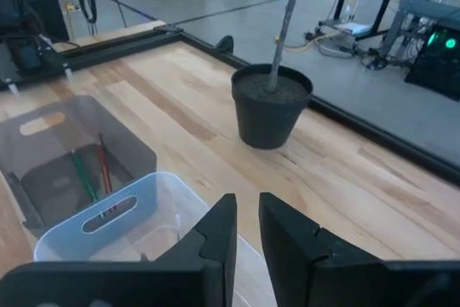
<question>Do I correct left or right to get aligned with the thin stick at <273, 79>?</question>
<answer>Right.</answer>
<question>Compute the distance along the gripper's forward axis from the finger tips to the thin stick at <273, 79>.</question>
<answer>~32.0 centimeters.</answer>
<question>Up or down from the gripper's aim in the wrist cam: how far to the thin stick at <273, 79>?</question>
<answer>Up by 1.6 centimeters.</answer>
